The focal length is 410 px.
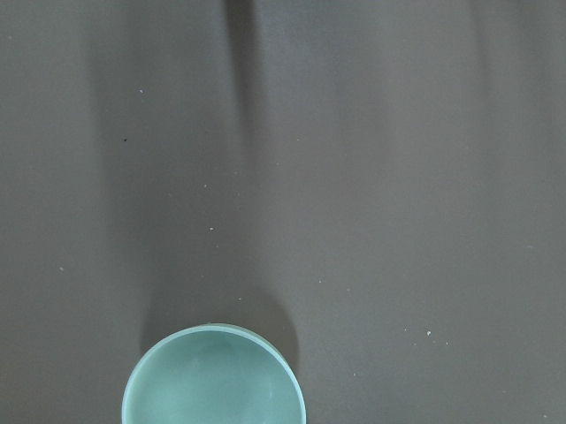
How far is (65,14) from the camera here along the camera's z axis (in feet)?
1.126

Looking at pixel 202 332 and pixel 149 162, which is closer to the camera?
pixel 202 332

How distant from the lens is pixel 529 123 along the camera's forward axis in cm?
33.2

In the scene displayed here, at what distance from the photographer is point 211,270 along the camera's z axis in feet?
1.138

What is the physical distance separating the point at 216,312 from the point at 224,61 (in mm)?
211

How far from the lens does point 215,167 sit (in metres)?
0.343

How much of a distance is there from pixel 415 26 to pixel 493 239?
0.611ft

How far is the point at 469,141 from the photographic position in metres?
0.335

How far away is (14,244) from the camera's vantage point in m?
0.352

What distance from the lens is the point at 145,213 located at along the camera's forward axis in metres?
0.347

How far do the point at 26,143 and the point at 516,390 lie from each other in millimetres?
464

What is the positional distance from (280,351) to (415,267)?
0.133 m

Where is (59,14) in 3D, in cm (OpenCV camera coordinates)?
(-18.9, -16.6, 34.4)

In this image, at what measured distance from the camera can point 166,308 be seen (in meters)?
0.349

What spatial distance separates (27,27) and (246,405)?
1.218 feet

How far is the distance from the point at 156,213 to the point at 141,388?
0.450 feet

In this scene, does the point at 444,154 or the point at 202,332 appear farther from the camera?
the point at 444,154

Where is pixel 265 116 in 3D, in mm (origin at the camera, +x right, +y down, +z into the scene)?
(-15, -79, 340)

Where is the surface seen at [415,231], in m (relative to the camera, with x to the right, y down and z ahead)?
(0.109, 0.018, 0.339)

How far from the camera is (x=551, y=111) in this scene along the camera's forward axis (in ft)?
1.087

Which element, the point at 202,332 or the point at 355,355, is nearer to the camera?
the point at 202,332
